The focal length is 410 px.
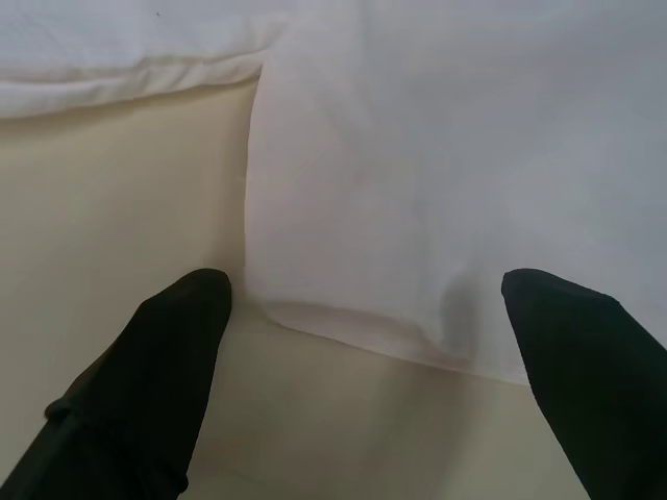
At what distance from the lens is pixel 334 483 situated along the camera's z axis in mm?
102

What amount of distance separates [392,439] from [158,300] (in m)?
0.07

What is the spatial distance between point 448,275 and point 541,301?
0.110 ft

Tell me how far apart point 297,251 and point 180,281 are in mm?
28

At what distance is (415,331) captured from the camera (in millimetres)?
114

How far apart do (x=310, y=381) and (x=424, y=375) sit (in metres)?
0.03

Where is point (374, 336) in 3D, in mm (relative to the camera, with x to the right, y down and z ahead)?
(11, 23, 111)

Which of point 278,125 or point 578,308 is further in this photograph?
point 278,125

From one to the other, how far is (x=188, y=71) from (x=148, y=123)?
0.051 ft

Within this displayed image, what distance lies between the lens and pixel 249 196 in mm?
100

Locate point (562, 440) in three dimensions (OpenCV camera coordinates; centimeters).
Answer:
(4.4, 3.6, 7.7)

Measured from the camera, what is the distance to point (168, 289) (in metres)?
0.08

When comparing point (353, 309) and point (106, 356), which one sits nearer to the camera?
point (106, 356)

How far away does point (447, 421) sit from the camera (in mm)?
117

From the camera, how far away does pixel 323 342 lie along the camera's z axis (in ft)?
0.35

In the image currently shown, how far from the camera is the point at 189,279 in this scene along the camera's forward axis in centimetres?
8.6

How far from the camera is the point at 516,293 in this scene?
0.302 ft

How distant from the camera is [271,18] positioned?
106 millimetres

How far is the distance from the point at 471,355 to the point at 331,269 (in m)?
0.05

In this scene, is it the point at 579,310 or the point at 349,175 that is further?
the point at 349,175

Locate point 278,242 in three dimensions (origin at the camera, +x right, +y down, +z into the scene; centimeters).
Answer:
(-1.3, -0.2, 9.9)
